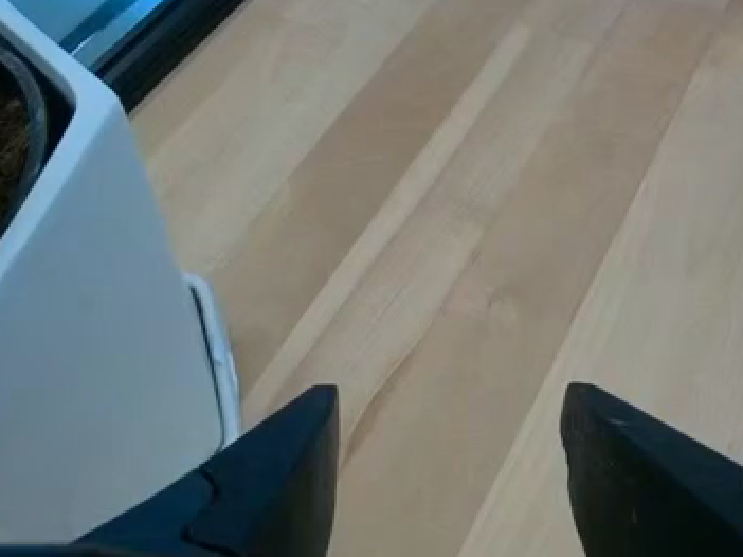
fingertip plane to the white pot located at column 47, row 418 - 26 mm
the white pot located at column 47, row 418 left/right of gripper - left
